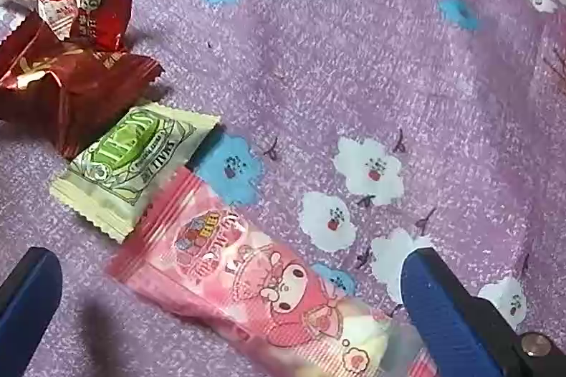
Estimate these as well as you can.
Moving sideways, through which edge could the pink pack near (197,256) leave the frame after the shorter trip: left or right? left
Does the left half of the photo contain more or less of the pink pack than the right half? more
